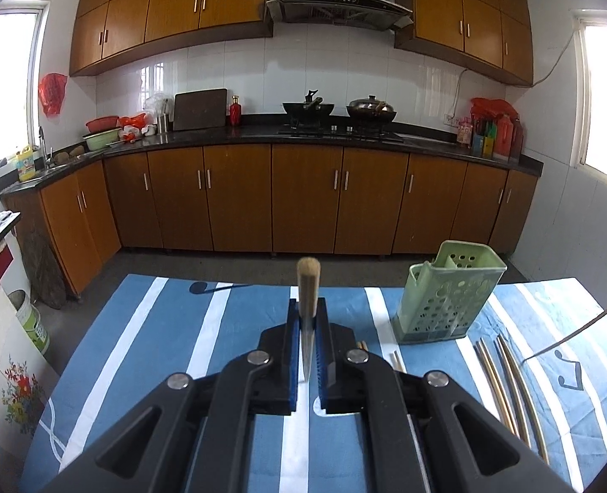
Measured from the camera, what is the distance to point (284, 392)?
6.2 cm

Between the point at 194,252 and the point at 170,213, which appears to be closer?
the point at 170,213

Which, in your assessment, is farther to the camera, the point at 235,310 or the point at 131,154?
the point at 131,154

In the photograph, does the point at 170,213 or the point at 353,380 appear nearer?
the point at 353,380

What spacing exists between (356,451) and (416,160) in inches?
56.47

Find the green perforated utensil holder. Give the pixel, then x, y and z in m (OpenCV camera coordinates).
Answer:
(448,302), at (0.192, 0.075, 0.303)

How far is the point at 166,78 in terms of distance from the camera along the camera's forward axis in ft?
4.95

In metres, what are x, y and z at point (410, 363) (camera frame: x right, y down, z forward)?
(0.150, 0.166, 0.318)

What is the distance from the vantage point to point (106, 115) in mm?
1590

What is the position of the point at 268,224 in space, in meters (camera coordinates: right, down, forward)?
(-0.207, -0.128, 1.524)

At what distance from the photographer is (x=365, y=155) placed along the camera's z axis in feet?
4.30

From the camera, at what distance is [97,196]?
127.2 cm

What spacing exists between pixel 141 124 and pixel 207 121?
1.900ft

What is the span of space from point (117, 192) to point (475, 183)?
92.28 inches

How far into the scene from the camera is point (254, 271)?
5.074ft

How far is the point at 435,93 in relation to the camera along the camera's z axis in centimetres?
157.4

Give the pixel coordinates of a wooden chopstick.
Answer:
(308, 302)

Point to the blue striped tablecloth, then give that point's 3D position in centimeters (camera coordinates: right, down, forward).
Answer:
(160, 348), at (-20.7, 14.8, 31.4)

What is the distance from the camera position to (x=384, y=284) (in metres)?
1.47

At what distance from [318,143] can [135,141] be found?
1316 millimetres
